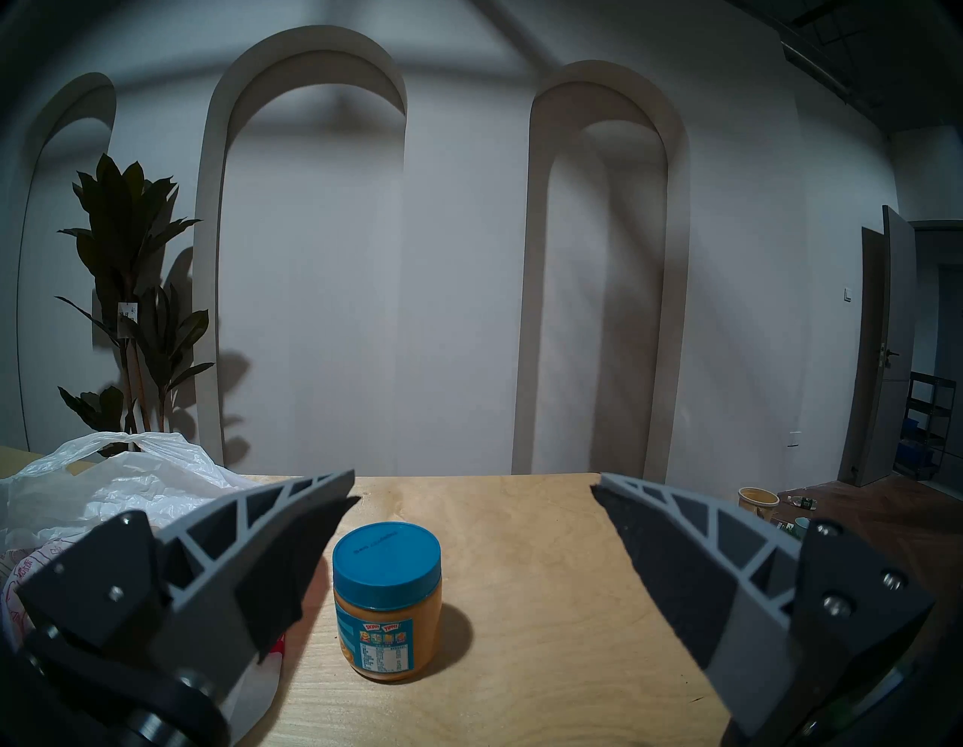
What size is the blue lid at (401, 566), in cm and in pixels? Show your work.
Physical span ≈ 7.0 cm
Endpoints: (332, 566), (440, 566)
Apparent span = 440 - 332 = 108 px
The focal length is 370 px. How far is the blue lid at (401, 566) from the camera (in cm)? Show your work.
Depth = focal length × physical span / apparent span = 370 × 7.0 / 108 = 24.0 cm
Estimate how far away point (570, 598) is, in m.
0.318
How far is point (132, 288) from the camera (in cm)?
111.9
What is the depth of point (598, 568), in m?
0.360
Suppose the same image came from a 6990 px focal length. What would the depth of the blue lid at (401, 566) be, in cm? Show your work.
Depth = focal length × physical span / apparent span = 6990 × 7.0 / 108 = 453.1 cm
